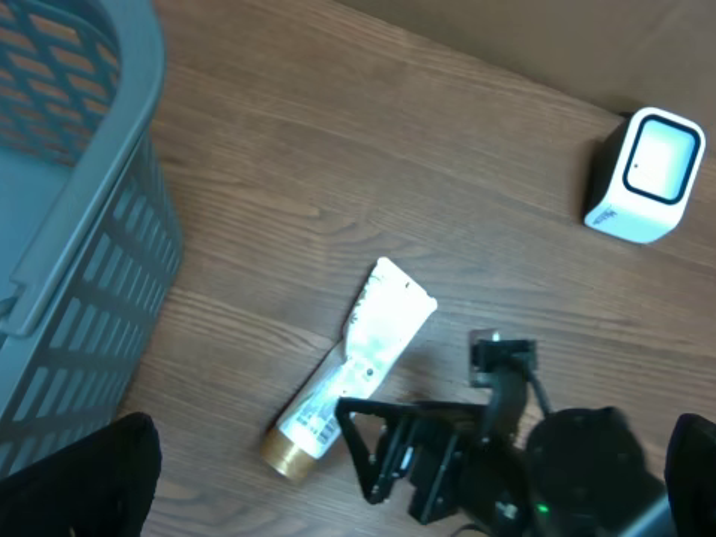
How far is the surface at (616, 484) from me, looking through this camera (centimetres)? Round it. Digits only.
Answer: 21
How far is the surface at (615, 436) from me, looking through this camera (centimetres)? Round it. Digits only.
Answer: 23
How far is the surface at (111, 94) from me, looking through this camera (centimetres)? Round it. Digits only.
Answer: 32
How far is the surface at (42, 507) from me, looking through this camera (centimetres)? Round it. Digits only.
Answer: 7
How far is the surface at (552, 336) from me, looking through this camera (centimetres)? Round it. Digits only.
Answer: 50
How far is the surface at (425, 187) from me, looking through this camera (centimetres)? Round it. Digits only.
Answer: 53
